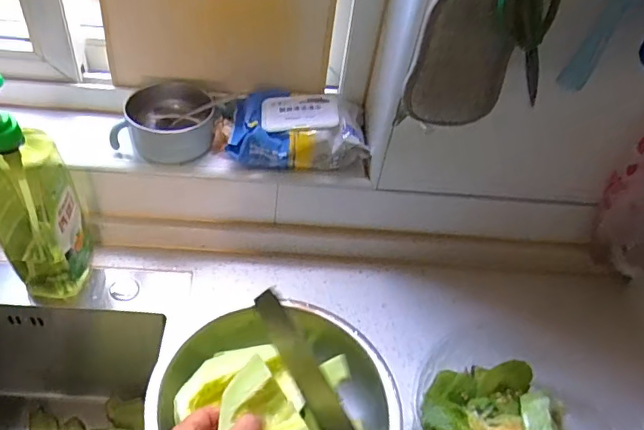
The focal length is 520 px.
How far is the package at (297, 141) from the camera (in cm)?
68.0
